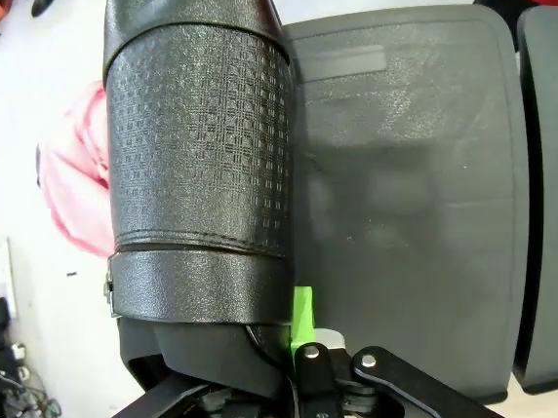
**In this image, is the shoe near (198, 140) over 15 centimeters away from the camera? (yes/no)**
no

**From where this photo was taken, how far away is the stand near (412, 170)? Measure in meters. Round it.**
0.18 meters

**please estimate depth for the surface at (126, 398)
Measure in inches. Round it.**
58 inches

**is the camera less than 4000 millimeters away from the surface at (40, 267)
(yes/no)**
yes

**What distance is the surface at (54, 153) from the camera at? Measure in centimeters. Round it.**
53 centimeters

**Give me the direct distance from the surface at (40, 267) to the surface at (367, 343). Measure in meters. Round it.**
2.04 meters

